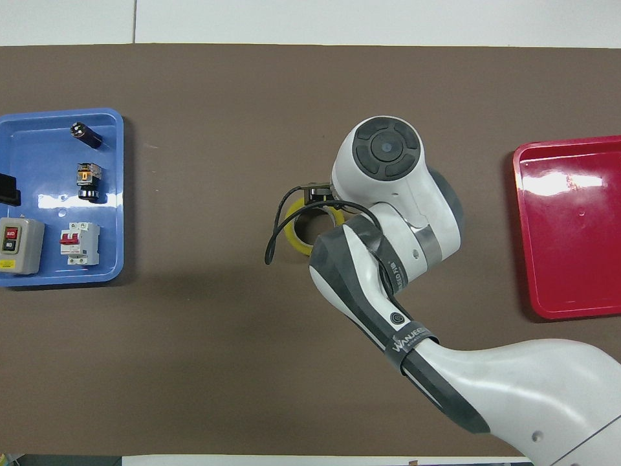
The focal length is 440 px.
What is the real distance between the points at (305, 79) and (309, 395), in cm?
61.2
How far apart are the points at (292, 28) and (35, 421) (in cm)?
89.9
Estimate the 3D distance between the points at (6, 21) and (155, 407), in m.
0.840
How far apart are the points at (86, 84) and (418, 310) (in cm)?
79.3
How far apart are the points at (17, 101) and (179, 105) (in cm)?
32.3
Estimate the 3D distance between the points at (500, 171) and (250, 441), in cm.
70.0
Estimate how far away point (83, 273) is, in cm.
83.5
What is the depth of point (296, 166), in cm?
87.5
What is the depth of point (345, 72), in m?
0.887
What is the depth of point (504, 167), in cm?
86.8
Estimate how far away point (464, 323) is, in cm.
84.0
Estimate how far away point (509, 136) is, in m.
0.878
